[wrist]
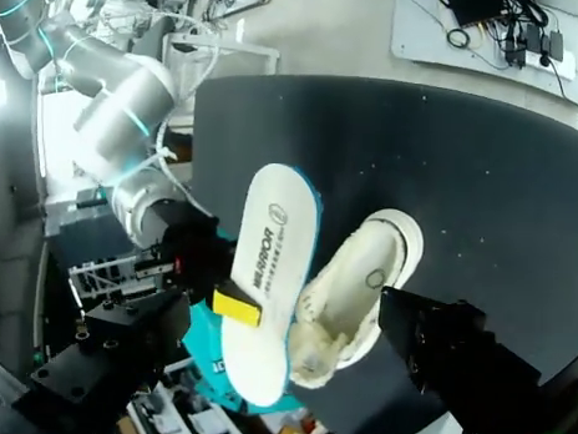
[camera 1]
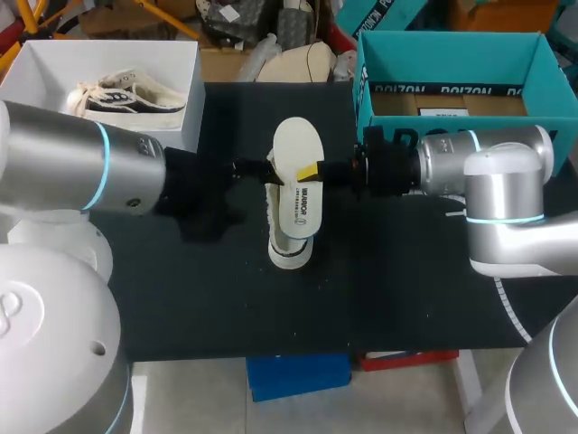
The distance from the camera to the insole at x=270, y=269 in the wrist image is 18.0 cm.
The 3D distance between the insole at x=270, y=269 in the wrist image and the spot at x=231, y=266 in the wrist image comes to 8.9 cm.
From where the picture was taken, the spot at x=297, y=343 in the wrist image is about 28.9 cm away.
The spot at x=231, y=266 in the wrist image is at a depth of 25.6 cm.
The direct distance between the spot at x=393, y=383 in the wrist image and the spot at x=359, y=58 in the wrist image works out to 117.4 cm.
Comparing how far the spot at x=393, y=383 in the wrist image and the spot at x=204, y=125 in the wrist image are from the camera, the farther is the spot at x=204, y=125 in the wrist image.
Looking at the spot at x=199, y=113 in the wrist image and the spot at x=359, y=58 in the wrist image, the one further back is the spot at x=359, y=58 in the wrist image.
